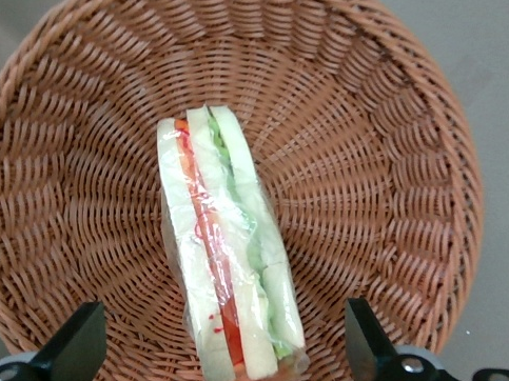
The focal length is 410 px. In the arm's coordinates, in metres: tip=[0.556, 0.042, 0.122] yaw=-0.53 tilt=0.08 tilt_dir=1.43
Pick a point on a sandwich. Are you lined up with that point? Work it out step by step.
Sandwich: at (226, 257)
Spot straight below the gripper: (227, 268)
Offset right in the image ≈ -0.001 m
Offset up in the image ≈ 0.004 m
Image right, in the arm's axes = (cos(yaw), sin(yaw)) = (cos(-0.53), sin(-0.53)) = (0.863, -0.506)
Image up, in the arm's axes = (-sin(yaw), cos(yaw)) = (0.506, 0.863)
Move = offset right × image right + offset up × image up = -0.001 × (0.863, -0.506) + 0.004 × (0.506, 0.863) = (0.001, 0.004) m
Target = tip + move = (0.556, 0.042) + (0.001, 0.004) = (0.557, 0.046) m
Distance to move = √(0.001² + 0.004²) = 0.004 m
Lined up (within 0.02 m)? 0.004 < 0.02, so yes
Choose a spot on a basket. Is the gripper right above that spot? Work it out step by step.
Basket: at (51, 162)
Spot straight below the gripper: (227, 268)
Offset right in the image ≈ -0.124 m
Offset up in the image ≈ 0.040 m
Image right, in the arm's axes = (cos(yaw), sin(yaw)) = (cos(-0.53), sin(-0.53)) = (0.863, -0.506)
Image up, in the arm's axes = (-sin(yaw), cos(yaw)) = (0.506, 0.863)
Move = offset right × image right + offset up × image up = -0.124 × (0.863, -0.506) + 0.040 × (0.506, 0.863) = (-0.087, 0.097) m
Target = tip + move = (0.556, 0.042) + (-0.087, 0.097) = (0.469, 0.139) m
Distance to move = √((-0.087)² + 0.097²) = 0.130 m
Lined up (within 0.02 m)? 0.130 ≥ 0.02, so no
